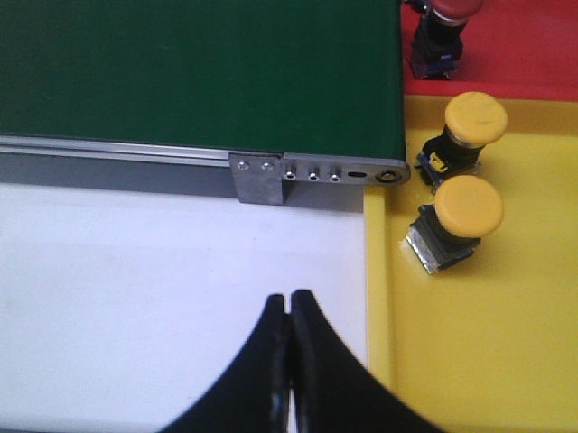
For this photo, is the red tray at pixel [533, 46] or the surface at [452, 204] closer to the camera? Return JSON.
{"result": "surface at [452, 204]"}
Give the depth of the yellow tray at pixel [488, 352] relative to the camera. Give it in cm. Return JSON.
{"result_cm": 28.9}
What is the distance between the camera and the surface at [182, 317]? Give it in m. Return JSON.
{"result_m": 0.302}
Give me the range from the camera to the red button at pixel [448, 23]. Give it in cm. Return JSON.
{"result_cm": 32.3}
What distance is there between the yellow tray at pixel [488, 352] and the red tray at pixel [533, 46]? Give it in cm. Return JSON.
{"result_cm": 27.3}
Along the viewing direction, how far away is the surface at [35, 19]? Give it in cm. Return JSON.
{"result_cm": 31.9}
